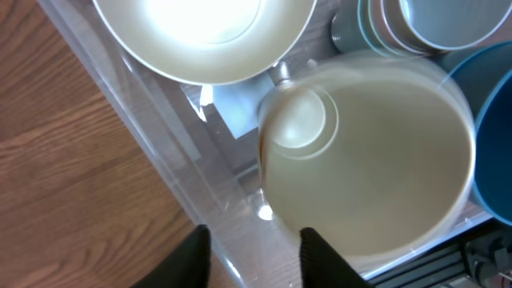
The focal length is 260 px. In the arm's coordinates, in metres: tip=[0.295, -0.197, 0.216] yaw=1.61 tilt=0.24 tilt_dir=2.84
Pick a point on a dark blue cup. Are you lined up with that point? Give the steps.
Dark blue cup: at (478, 66)
Where the gripper would land: (241, 131)
Offset right in the image ≈ 0.113 m
Offset up in the image ≈ 0.064 m
Image right, in the arm's axes = (cos(yaw), sin(yaw)) = (cos(1.61), sin(1.61)) = (-0.039, 0.999)
Image up, in the arm's axes = (-sin(yaw), cos(yaw)) = (-0.999, -0.039)
Move = offset right × image right + offset up × image up = 0.113 × (-0.039, 0.999) + 0.064 × (-0.999, -0.039) = (-0.068, 0.110) m
Target = tip + move = (0.295, -0.197) + (-0.068, 0.110) = (0.227, -0.087) m
Distance to move = √((-0.068)² + 0.110²) = 0.129 m
Lined up (within 0.02 m)? 0.129 ≥ 0.02, so no
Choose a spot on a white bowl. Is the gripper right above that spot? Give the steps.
White bowl: at (205, 41)
Where the gripper would land: (241, 131)
Offset right in the image ≈ -0.036 m
Offset up in the image ≈ 0.094 m
Image right, in the arm's axes = (cos(yaw), sin(yaw)) = (cos(1.61), sin(1.61)) = (-0.039, 0.999)
Image up, in the arm's axes = (-sin(yaw), cos(yaw)) = (-0.999, -0.039)
Move = offset right × image right + offset up × image up = -0.036 × (-0.039, 0.999) + 0.094 × (-0.999, -0.039) = (-0.093, -0.040) m
Target = tip + move = (0.295, -0.197) + (-0.093, -0.040) = (0.202, -0.237) m
Distance to move = √((-0.093)² + (-0.040)²) = 0.101 m
Lined up (within 0.02 m)? 0.101 ≥ 0.02, so no
